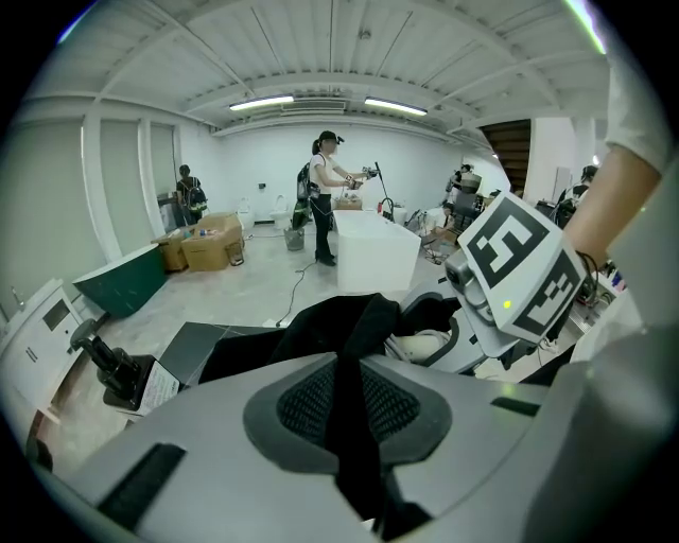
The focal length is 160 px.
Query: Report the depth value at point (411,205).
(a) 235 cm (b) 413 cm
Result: b
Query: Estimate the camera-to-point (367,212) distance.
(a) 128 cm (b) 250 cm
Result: b
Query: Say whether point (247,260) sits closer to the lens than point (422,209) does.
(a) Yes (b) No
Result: a
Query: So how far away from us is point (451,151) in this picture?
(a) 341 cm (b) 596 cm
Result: a
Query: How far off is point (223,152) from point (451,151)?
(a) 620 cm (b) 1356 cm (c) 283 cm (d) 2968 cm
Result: a
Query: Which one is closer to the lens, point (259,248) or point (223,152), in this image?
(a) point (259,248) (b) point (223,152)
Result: a
